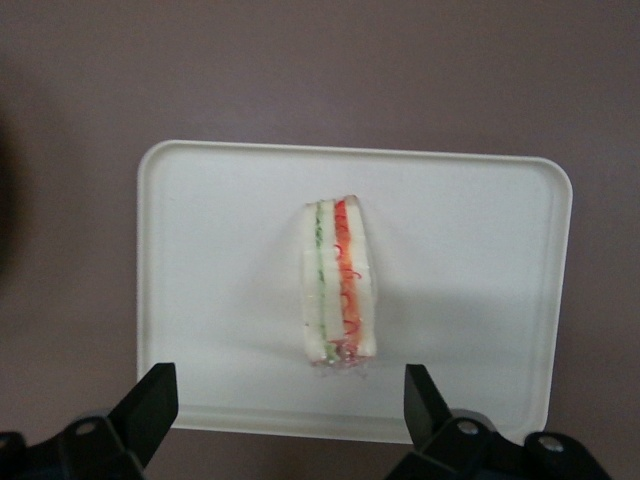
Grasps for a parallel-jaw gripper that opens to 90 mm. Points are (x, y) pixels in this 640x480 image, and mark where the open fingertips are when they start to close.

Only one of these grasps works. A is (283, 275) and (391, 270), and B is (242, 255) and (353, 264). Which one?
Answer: A

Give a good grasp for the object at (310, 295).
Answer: [[289, 275], [384, 268]]

